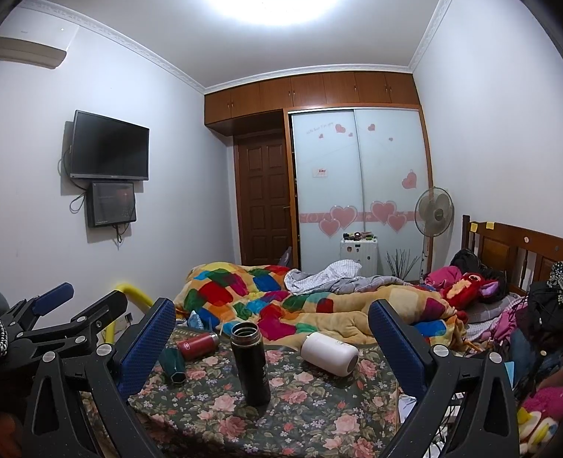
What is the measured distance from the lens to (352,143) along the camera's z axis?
2.241 metres

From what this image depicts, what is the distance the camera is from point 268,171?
3.086 m

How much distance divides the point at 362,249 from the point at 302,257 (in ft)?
2.389

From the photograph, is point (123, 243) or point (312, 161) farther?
point (312, 161)

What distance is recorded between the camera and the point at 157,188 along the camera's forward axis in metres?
1.779

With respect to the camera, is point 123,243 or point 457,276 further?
point 123,243

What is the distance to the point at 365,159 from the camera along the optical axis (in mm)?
2228

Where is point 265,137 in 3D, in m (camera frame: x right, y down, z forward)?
(-0.211, -1.282, 3.058)

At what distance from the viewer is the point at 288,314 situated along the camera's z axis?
1.000m

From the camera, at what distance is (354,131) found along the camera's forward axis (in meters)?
2.217

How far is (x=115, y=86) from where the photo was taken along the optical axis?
1158 millimetres

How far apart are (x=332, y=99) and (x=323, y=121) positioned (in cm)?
28.8

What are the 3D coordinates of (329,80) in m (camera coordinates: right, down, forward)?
(0.558, -1.684, 2.166)

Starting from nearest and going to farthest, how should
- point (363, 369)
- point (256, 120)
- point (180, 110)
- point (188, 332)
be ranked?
point (363, 369) → point (188, 332) → point (180, 110) → point (256, 120)

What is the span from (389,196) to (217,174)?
2138 millimetres

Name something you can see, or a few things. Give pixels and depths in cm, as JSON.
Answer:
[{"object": "black flask", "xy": [250, 364], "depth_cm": 37.9}, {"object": "white cup", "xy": [329, 354], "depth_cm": 47.8}, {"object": "dark green cup", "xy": [173, 364], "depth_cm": 46.5}, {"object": "dark floral cloth", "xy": [299, 411], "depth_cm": 37.5}, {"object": "red cup", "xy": [197, 344], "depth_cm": 57.6}]

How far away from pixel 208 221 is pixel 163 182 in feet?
2.904

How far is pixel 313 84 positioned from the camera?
2.212 meters
